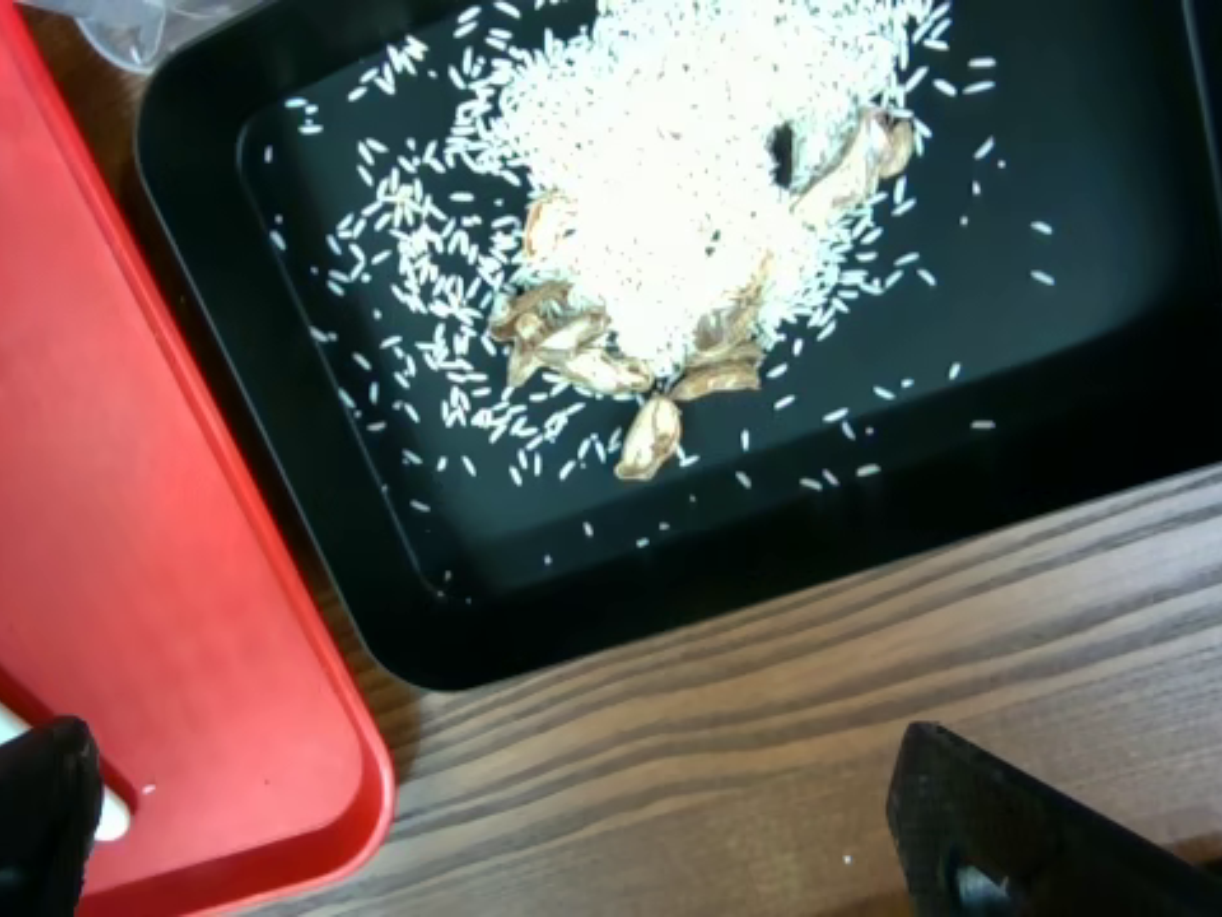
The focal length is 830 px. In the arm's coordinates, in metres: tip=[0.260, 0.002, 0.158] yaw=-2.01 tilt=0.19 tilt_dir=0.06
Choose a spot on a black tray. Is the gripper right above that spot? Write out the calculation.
Black tray: pixel (1139, 365)
Spot straight below the gripper: (545, 430)
Offset right in the picture ≈ 0.165 m
Offset up in the picture ≈ 0.025 m
Picture right, in the arm's axes = (cos(yaw), sin(yaw)) = (cos(-2.01), sin(-2.01)) = (-0.425, -0.905)
Picture up, in the arm's axes = (-sin(yaw), cos(yaw)) = (0.905, -0.425)
Move = offset right × picture right + offset up × picture up = 0.165 × (-0.425, -0.905) + 0.025 × (0.905, -0.425) = (-0.048, -0.160) m
Target = tip + move = (0.260, 0.002) + (-0.048, -0.160) = (0.212, -0.158) m
Length of the move = √((-0.048)² + (-0.160)²) = 0.167 m
Lined up (within 0.02 m)? 0.167 ≥ 0.02, so no
